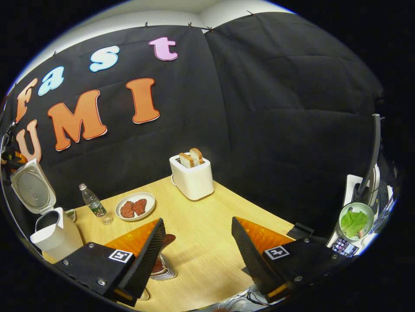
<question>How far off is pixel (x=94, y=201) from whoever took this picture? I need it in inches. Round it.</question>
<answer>Roughly 15 in from the viewpoint.</answer>
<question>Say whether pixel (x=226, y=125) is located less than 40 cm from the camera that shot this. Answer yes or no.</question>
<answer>no</answer>
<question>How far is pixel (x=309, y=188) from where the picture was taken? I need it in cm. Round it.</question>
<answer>61 cm or so.</answer>
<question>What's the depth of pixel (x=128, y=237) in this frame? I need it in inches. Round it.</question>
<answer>That's 3 in.</answer>
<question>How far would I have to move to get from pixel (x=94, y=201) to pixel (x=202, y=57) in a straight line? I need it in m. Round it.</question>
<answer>It comes to 1.15 m.</answer>
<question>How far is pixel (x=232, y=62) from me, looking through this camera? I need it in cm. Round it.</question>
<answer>It's 72 cm away.</answer>
